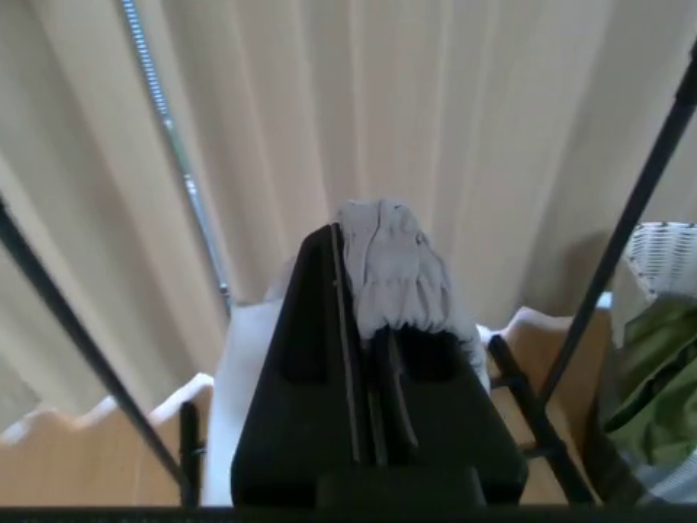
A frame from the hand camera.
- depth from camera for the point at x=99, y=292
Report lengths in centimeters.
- 84.5 cm.
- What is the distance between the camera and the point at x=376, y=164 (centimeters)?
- 84.3 cm.
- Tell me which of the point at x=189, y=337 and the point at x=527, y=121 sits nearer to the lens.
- The point at x=527, y=121.
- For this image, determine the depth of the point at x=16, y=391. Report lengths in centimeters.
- 104.6 cm.
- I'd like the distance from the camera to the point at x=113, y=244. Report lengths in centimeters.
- 81.6 cm.
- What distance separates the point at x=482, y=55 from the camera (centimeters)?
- 74.4 cm.
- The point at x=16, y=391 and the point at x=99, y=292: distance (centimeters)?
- 44.3 cm.
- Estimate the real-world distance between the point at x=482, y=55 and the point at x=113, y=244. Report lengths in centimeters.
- 68.6 cm.
